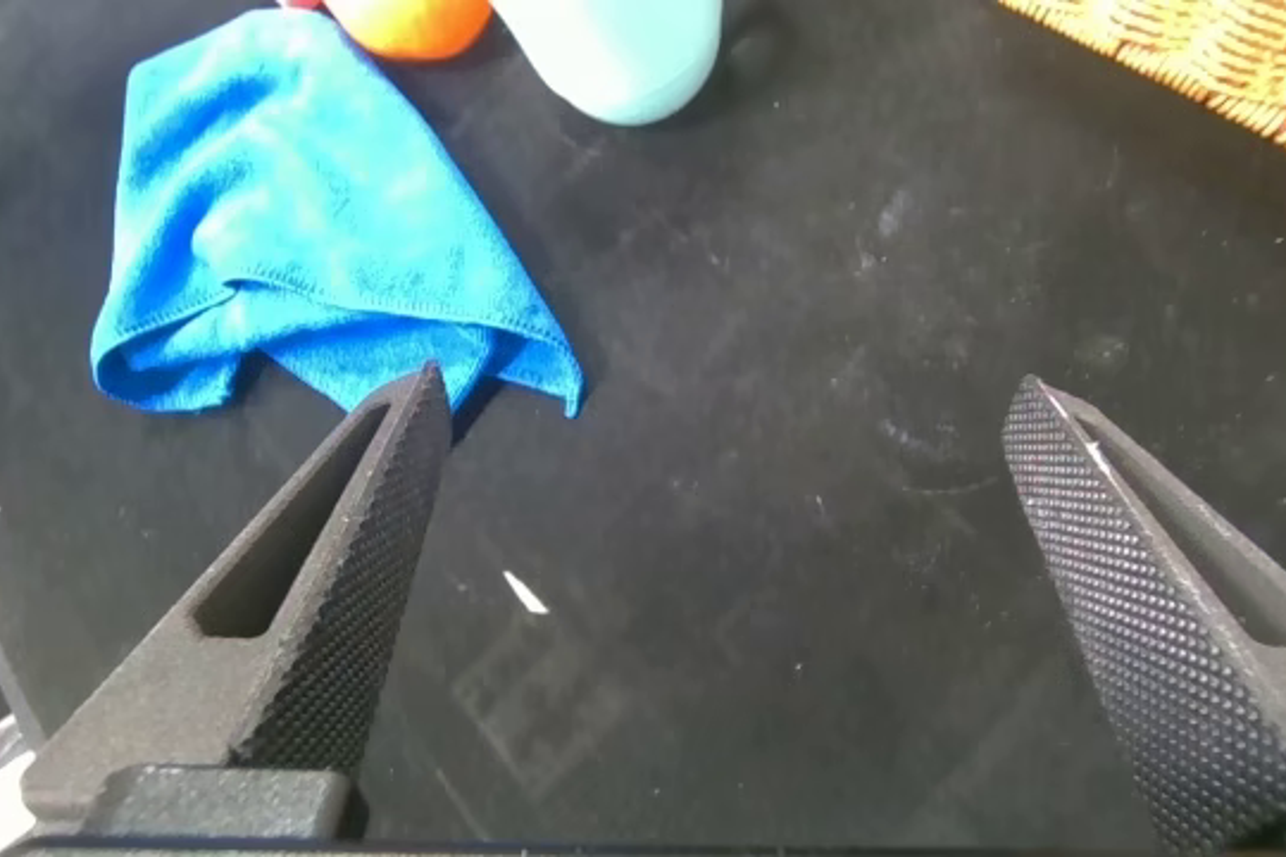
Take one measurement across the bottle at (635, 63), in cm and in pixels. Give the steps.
Physical size ~ 6.5 cm
Edges: (532, 63), (713, 63)
Apparent size = 713 - 532 = 181 px
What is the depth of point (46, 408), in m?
0.351
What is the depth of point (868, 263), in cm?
26.2
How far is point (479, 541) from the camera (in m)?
0.279
